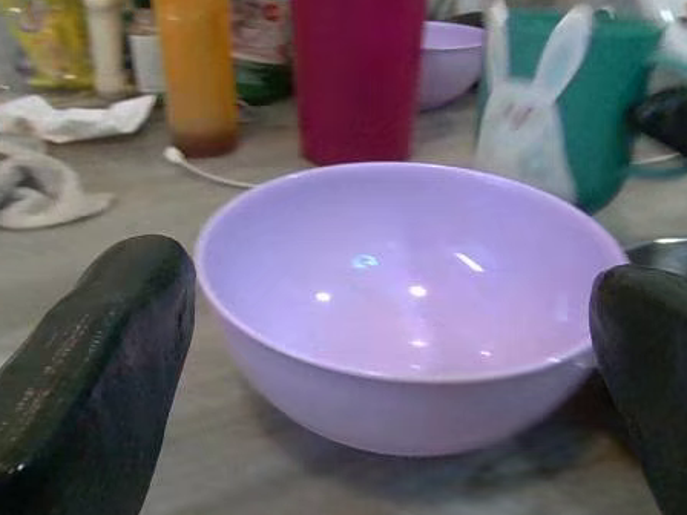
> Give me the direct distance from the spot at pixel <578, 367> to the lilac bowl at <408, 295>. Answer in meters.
roughly 0.106 meters
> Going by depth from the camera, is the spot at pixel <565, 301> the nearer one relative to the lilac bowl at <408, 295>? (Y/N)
Y
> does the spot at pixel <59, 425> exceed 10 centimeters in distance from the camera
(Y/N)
N
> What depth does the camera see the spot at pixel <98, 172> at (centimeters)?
That's 42.7 centimeters.
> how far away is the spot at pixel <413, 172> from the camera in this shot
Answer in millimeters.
It's 273 millimeters away.
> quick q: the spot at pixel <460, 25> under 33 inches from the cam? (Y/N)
Y
